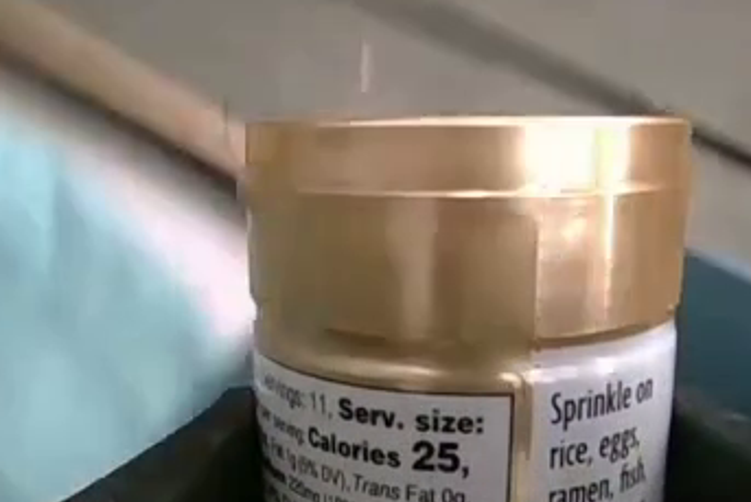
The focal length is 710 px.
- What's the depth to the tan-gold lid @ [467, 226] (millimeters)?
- 75 mm
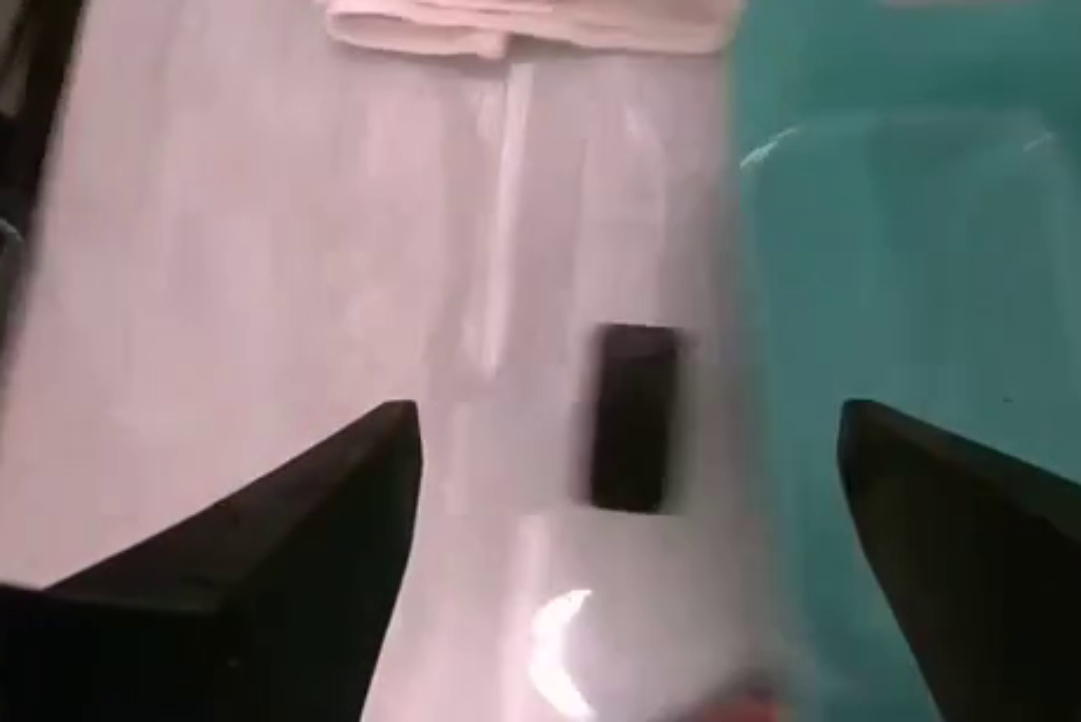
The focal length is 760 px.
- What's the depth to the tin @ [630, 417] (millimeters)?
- 315 mm
